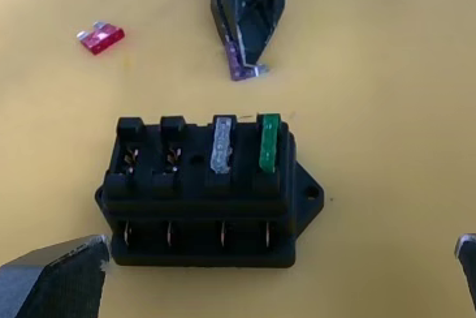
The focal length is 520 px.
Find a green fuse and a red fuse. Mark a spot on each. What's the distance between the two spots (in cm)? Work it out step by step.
Green fuse: pixel (271, 121), depth: about 15.9 cm
Red fuse: pixel (103, 35), depth: about 24.3 cm
Gap in the image plane: about 9.2 cm
Depth gap = 24.3 - 15.9 = 8.4 cm
Straight-line distance = sqrt(gap in the image plane^2 + depth gap^2) = sqrt(9.2^2 + 8.4^2) = 12.5 cm
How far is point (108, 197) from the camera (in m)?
0.161
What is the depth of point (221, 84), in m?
0.219
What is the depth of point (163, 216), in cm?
16.3
